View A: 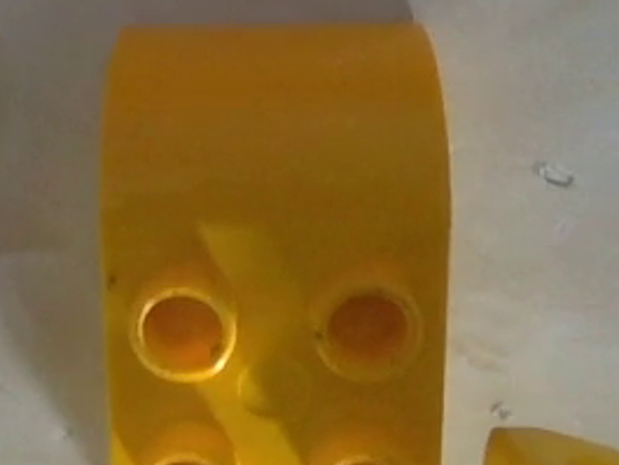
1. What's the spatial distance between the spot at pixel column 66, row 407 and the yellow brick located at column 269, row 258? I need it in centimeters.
4.1 cm
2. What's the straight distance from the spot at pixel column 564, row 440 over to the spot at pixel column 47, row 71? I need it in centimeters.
6.3 cm
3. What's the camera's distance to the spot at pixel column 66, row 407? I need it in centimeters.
10.9 cm
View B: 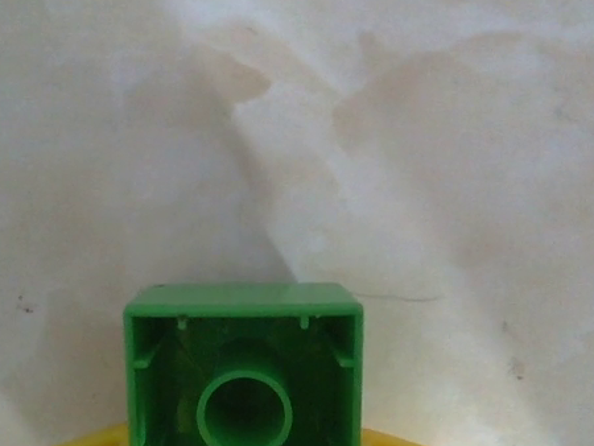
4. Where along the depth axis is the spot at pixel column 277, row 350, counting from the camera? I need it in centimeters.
8.3 cm
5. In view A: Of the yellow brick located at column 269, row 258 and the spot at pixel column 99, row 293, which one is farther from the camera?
the spot at pixel column 99, row 293
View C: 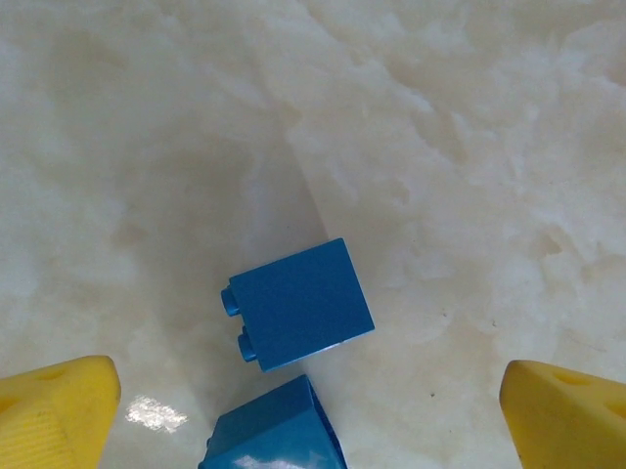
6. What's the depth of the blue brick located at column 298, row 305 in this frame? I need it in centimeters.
12.1 cm
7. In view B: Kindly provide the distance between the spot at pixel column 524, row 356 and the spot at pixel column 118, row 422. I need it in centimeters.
7.3 cm
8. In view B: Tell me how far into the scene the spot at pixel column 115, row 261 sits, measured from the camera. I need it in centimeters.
8.8 cm
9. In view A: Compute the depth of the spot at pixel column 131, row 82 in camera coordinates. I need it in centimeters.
8.4 cm
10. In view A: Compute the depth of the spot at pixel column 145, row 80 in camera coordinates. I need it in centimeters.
8.4 cm
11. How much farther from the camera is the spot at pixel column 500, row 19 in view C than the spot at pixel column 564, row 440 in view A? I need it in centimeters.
7.1 cm
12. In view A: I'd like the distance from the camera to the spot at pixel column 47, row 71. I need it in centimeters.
9.5 cm
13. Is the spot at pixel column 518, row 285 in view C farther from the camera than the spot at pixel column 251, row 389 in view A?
yes
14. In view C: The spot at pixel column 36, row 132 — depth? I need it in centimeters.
14.7 cm
